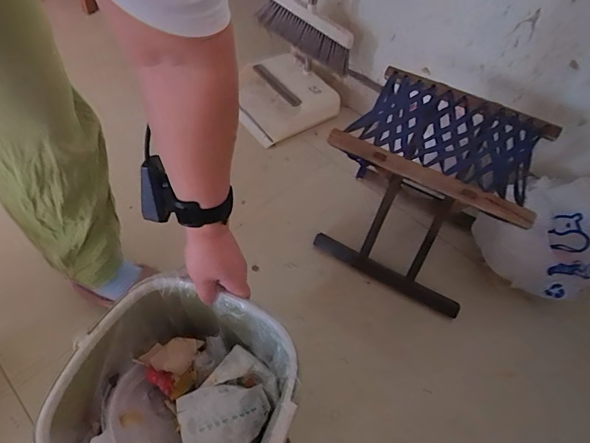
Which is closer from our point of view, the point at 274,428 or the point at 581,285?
the point at 274,428

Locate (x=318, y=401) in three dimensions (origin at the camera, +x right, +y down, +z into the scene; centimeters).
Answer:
(4.0, 31.0, 70.0)

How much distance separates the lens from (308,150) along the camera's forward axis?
106.1 cm

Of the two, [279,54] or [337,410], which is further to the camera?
[279,54]

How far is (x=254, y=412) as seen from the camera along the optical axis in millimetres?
517

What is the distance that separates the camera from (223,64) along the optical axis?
315 mm

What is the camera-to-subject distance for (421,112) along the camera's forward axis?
0.694m

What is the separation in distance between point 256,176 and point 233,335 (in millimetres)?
526

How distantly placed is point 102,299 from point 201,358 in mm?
294

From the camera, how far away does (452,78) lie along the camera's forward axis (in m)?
0.962

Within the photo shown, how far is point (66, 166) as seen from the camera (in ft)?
1.637

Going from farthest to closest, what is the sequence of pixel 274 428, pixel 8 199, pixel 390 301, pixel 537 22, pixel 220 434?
pixel 390 301
pixel 537 22
pixel 8 199
pixel 220 434
pixel 274 428

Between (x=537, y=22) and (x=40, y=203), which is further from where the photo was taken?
(x=537, y=22)

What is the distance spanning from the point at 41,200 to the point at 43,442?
288 millimetres

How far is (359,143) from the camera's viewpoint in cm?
62.3

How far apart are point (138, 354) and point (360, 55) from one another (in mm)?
855

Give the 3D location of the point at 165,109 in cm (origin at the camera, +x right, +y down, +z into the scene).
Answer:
(-10.8, -9.3, 33.7)

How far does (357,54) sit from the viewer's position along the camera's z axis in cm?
103.0

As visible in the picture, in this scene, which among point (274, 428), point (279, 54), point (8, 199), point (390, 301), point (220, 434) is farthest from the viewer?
point (279, 54)

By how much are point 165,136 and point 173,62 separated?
7.8 cm

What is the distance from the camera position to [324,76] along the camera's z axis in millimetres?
1198

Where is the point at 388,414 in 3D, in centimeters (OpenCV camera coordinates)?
(15.5, 31.8, 66.8)

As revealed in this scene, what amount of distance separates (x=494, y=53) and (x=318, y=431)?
76.2 centimetres
